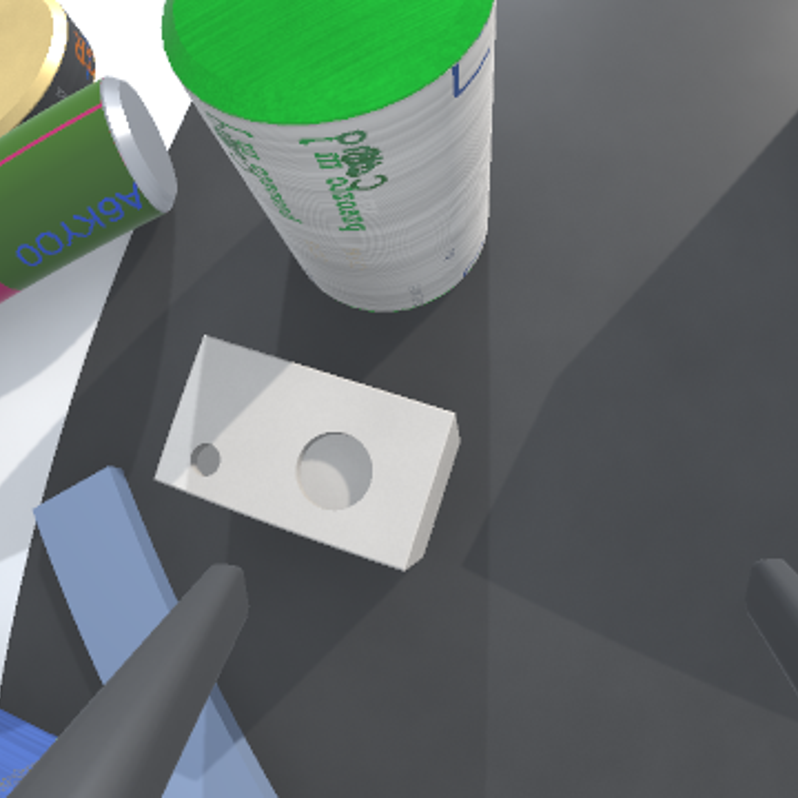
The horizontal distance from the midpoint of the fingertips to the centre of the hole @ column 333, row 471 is 1.7 inches.
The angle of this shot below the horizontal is 79 degrees.
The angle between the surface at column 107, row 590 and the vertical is 90 degrees.
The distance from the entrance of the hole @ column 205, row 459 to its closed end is 0.2 inches.
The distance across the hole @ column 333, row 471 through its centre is 0.7 inches.
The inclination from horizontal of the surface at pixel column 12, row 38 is 0 degrees.
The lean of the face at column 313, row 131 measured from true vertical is 2 degrees.
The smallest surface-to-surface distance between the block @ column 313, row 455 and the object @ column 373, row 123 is 1.2 inches.
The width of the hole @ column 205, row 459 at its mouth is 0.3 inches.
